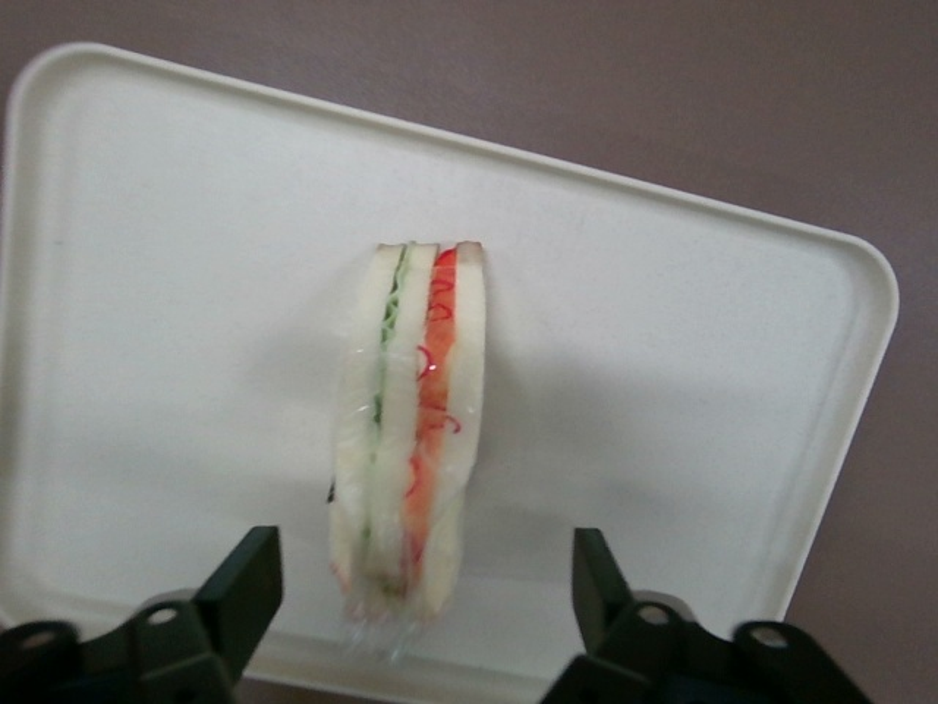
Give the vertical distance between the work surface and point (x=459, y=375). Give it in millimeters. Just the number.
59
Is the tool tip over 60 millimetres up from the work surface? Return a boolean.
true
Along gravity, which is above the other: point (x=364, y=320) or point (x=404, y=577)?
point (x=404, y=577)
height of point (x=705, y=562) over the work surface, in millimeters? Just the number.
0
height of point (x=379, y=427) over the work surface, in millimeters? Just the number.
74
